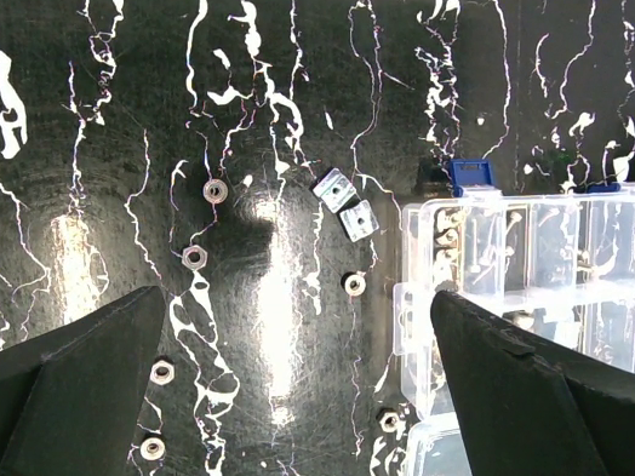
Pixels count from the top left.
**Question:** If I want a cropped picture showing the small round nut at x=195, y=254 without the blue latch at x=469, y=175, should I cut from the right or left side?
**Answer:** Right.

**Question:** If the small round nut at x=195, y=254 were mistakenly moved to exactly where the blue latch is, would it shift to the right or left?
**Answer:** Right.

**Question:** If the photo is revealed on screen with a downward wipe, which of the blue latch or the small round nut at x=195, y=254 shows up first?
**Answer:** The blue latch.

